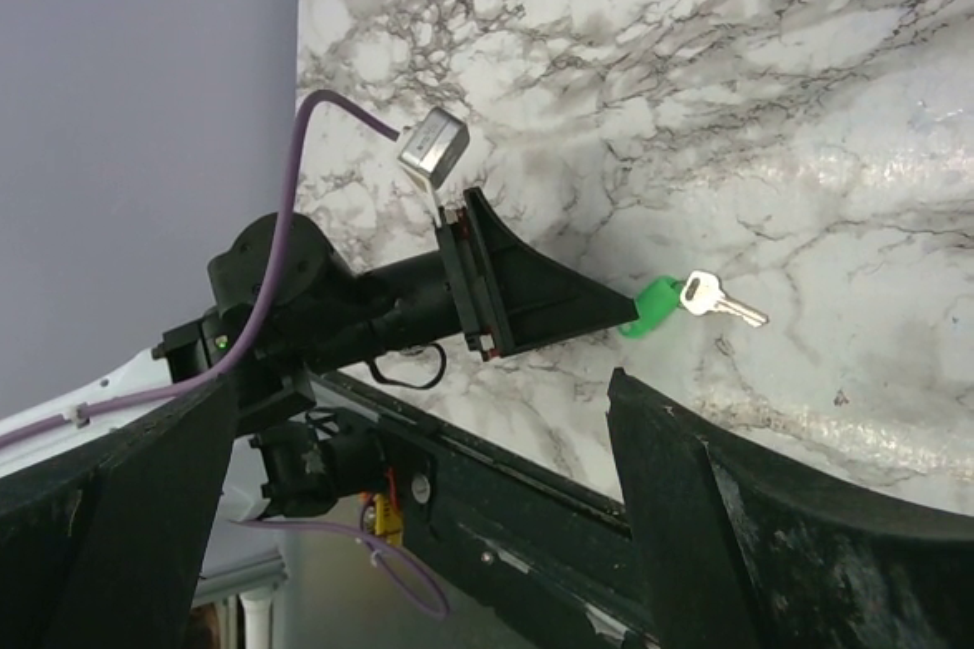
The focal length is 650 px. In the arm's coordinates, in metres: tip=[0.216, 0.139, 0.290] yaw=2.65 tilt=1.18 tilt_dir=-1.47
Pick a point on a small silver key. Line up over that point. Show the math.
Small silver key: pixel (702, 296)
Going straight down, the gripper lands at: (896, 334)
Gap right in the picture ≈ -0.103 m
Gap up in the picture ≈ 0.020 m
Picture right, in the arm's axes = (cos(yaw), sin(yaw)) = (cos(2.65), sin(2.65)) = (-0.882, 0.472)
Picture up, in the arm's axes = (-sin(yaw), cos(yaw)) = (-0.472, -0.882)
Move = gap right × picture right + gap up × picture up = -0.103 × (-0.882, 0.472) + 0.020 × (-0.472, -0.882) = (0.081, -0.066) m
Target = tip + move = (0.216, 0.139) + (0.081, -0.066) = (0.297, 0.073) m
Length of the move = √(0.081² + (-0.066)²) = 0.104 m
Already lined up (within 0.02 m)? 0.104 ≥ 0.02, so no
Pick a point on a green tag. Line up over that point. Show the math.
Green tag: pixel (659, 299)
Going straight down, the gripper lands at: (896, 334)
Gap right in the picture ≈ -0.130 m
Gap up in the picture ≈ 0.018 m
Picture right, in the arm's axes = (cos(yaw), sin(yaw)) = (cos(2.65), sin(2.65)) = (-0.882, 0.472)
Picture up, in the arm's axes = (-sin(yaw), cos(yaw)) = (-0.472, -0.882)
Move = gap right × picture right + gap up × picture up = -0.130 × (-0.882, 0.472) + 0.018 × (-0.472, -0.882) = (0.106, -0.077) m
Target = tip + move = (0.216, 0.139) + (0.106, -0.077) = (0.322, 0.062) m
Length of the move = √(0.106² + (-0.077)²) = 0.131 m
Already lined up (within 0.02 m)? 0.131 ≥ 0.02, so no
